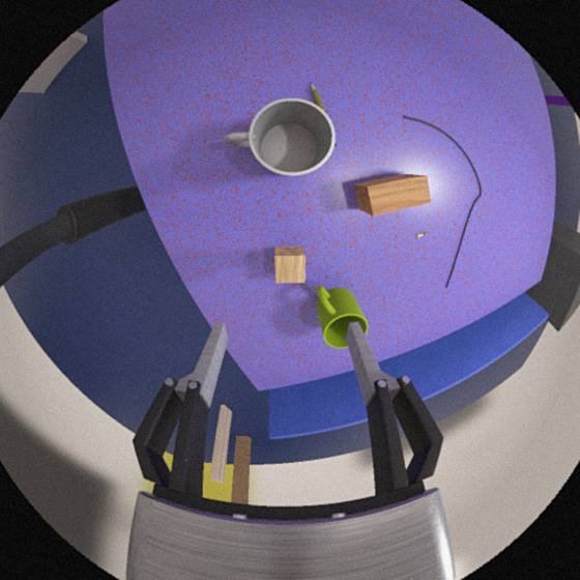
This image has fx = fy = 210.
The cube seen at (290, 264) has a depth from the camera of two hundred ninety millimetres.
The z-distance from the camera to the mug seen at (288, 137) is two hundred thirty-two millimetres.
The distance from the camera to the block seen at (393, 194) comes out to two hundred twenty-nine millimetres.
The straight-line distance between the mug seen at (288, 137) and pixel (305, 196) is ninety-one millimetres.
